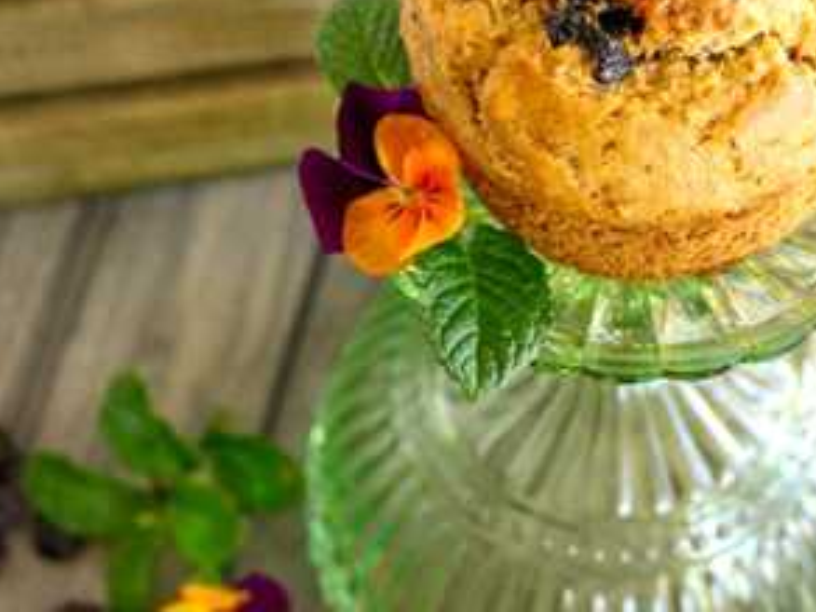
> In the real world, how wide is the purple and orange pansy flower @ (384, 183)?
2.9 centimeters
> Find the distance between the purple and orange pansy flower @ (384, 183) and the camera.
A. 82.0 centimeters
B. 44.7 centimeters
B
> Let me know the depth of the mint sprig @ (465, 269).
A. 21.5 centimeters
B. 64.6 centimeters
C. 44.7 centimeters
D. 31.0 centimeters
C
